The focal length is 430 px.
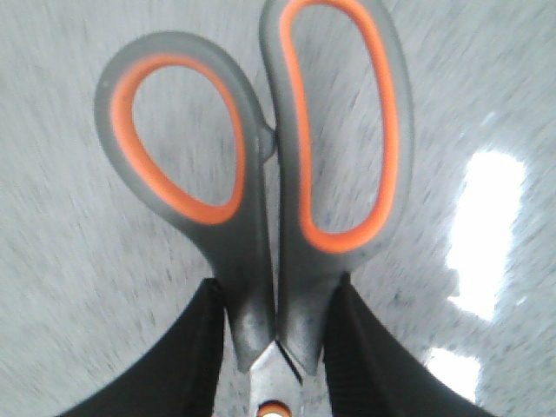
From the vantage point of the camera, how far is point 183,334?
84mm

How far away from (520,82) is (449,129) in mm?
36

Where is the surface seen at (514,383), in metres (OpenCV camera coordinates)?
(0.104, 0.085, 0.190)

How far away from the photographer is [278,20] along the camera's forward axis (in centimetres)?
9.7

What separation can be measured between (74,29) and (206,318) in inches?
8.20

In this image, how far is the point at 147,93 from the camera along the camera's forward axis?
0.227 m

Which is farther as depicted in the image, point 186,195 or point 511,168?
point 511,168

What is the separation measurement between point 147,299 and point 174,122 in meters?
0.094

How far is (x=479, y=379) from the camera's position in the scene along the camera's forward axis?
0.193m

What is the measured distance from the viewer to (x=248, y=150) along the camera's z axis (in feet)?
0.328

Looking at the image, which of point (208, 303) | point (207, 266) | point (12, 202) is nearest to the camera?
point (208, 303)

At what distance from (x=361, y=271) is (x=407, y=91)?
10.4 cm

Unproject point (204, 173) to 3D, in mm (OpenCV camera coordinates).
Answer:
(-38, -9, 221)

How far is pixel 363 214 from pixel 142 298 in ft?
0.405

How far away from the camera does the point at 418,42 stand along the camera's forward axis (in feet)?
0.657

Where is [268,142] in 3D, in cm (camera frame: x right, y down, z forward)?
(-0.2, -1.1, 10.1)

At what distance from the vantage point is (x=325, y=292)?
4.15 inches

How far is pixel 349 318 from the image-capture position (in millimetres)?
92

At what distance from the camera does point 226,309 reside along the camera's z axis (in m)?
0.101

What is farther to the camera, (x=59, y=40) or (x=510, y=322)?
(x=59, y=40)

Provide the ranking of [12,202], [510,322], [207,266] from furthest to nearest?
[12,202]
[207,266]
[510,322]

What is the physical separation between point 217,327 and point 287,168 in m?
0.039

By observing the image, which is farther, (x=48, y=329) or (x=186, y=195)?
(x=48, y=329)
